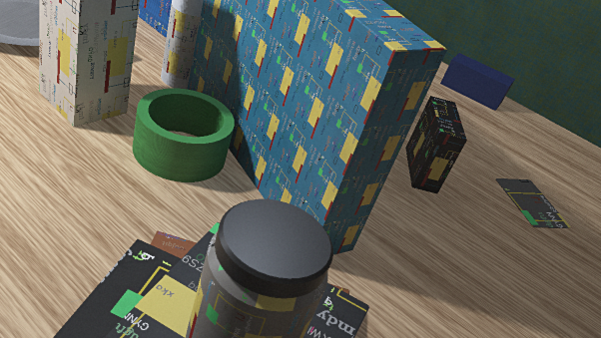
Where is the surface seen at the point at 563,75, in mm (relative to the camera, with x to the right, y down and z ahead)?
(517, -185, 1219)

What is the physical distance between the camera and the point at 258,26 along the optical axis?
0.56m

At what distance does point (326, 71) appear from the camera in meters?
0.48

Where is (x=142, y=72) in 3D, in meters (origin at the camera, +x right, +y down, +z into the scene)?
(-0.194, -0.119, 0.721)

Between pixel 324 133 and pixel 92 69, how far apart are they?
0.810 feet

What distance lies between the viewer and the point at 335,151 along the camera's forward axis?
48.7 centimetres

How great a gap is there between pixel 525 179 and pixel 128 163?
0.49 m

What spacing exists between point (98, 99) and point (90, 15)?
96mm

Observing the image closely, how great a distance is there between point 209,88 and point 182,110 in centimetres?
5.1

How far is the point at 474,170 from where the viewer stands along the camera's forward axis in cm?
75.0

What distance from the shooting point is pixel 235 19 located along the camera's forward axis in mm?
596

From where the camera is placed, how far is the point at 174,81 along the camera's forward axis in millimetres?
707

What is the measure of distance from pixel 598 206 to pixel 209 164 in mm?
495

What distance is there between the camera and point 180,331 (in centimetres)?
37.3

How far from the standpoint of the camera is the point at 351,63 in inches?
18.02

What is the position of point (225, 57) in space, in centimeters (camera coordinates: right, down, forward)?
(-7.9, -11.7, 62.3)

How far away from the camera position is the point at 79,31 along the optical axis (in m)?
0.54
